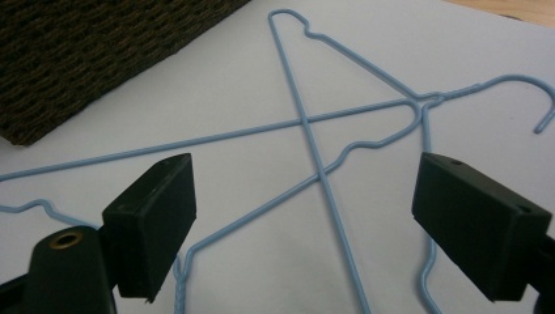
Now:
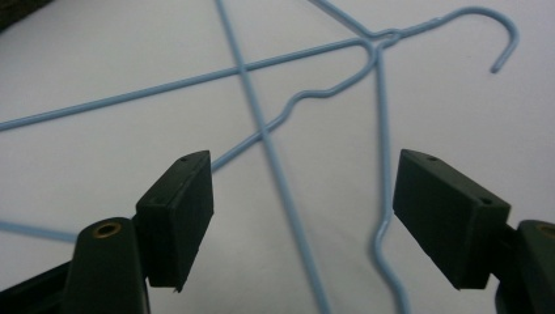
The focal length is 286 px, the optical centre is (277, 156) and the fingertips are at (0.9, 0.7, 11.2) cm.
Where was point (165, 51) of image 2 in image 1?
[240, 104]
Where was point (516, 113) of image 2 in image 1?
out of view
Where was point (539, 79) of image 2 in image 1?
out of view
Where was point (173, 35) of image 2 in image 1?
[247, 92]
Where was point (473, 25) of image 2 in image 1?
[514, 90]
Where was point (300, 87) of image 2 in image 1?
[354, 138]
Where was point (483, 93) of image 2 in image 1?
[526, 151]
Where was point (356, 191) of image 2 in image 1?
[403, 231]
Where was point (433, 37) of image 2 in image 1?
[476, 100]
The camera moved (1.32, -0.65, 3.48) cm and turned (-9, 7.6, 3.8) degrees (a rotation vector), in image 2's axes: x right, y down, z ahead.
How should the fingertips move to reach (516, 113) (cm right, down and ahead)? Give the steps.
Same point in image 1: out of view, so can't triangulate
Estimated depth ≈ 18.1 cm
Right of the camera ≈ 15.3 cm
Down from the camera ≈ -2.8 cm
Offset = (right, down, depth) - fingertips = (15.3, -2.8, 18.1) - (0.9, 0.7, 11.2) = (14.4, -3.5, 6.9) cm
Between the fingers? no
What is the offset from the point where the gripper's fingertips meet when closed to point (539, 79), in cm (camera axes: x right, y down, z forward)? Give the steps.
Same point in image 1: out of view, so can't triangulate
Estimated depth ≈ 19.0 cm
Right of the camera ≈ 17.7 cm
Down from the camera ≈ -5.2 cm
Offset = (right, down, depth) - fingertips = (17.7, -5.2, 19.0) - (0.9, 0.7, 11.2) = (16.8, -5.9, 7.8) cm
Between the fingers? no
